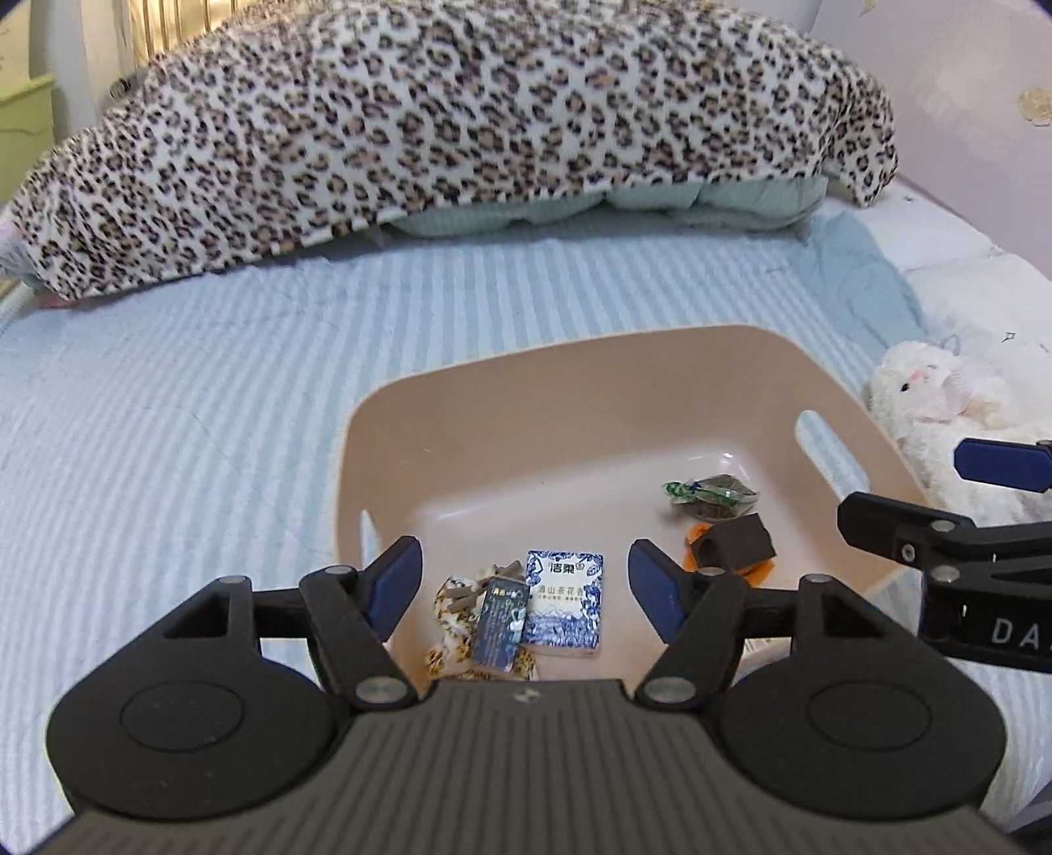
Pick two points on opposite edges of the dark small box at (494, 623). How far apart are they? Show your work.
Real span ≈ 2.5 cm
Edges: (477, 620), (523, 630)
Apparent span = sqrt((523 - 477)^2 + (630 - 620)^2) = 47 px
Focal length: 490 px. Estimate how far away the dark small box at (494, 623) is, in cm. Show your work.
Distance from the camera = focal length * real span / apparent span = 490 * 2.5 / 47 = 26.1 cm
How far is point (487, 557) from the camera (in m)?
0.312
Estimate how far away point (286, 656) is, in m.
0.240
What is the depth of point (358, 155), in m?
0.474
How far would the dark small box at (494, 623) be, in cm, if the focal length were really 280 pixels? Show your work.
Distance from the camera = focal length * real span / apparent span = 280 * 2.5 / 47 = 14.9 cm
